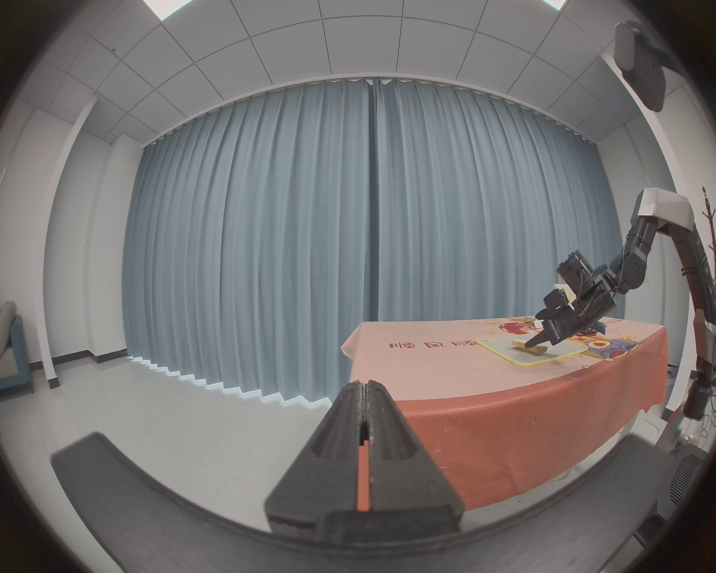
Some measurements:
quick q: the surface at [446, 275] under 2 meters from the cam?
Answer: yes
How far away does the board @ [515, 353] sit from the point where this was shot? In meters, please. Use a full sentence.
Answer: The board @ [515, 353] has a depth from the camera of 0.343 meters.
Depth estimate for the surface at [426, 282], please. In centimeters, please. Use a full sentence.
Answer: In this image, the depth of the surface at [426, 282] is roughly 128.3 centimeters.
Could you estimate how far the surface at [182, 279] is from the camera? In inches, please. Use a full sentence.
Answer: From the viewpoint of this photo, the surface at [182, 279] is 53.0 inches away.
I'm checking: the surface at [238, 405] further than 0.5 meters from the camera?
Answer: yes
